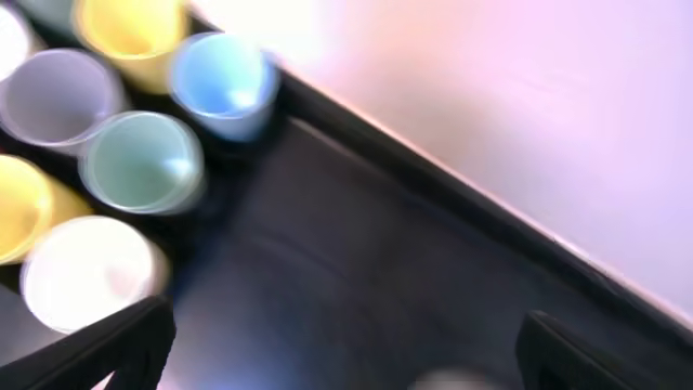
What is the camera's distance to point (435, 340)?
354mm

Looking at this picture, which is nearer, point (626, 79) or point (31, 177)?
point (31, 177)

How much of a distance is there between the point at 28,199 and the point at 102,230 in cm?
7.7

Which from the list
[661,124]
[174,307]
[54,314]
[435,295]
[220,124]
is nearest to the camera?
[54,314]

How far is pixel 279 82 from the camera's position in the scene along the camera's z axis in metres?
0.331

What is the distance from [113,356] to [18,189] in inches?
10.73

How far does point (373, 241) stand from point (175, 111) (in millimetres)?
225

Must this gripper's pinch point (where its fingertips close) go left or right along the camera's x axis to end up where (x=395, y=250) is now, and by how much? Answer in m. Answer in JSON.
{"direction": "right", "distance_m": 0.052}

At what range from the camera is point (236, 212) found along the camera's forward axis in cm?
34.6

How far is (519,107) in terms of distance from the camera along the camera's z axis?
14.67 inches

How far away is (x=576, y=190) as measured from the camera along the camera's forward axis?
35.8 centimetres

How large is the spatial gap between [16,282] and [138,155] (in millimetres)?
158

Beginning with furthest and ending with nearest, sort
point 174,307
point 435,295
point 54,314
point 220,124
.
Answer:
point 435,295 > point 174,307 > point 220,124 > point 54,314

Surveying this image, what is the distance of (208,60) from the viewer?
0.289 metres

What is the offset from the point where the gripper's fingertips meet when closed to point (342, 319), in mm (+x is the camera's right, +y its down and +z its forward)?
(-2, 82, 246)

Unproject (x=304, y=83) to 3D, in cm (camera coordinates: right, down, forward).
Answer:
(-3.7, -10.7, 33.2)

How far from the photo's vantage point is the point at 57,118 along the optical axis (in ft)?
0.911

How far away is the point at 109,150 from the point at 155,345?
0.232 m

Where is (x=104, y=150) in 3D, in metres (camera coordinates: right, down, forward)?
(-0.180, -0.036, 0.263)

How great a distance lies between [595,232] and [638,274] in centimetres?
5.9

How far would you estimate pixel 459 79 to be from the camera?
14.50 inches

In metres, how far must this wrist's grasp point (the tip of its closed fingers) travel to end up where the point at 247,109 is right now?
0.233

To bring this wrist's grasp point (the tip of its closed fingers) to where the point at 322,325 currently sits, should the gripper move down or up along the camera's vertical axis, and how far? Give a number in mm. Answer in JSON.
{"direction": "down", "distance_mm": 87}

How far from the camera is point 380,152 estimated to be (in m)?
0.360

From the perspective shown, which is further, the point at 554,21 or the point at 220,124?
the point at 554,21

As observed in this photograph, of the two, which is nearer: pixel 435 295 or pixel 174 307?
pixel 174 307

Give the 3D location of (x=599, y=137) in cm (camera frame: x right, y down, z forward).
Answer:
(27.6, -6.7, 38.1)
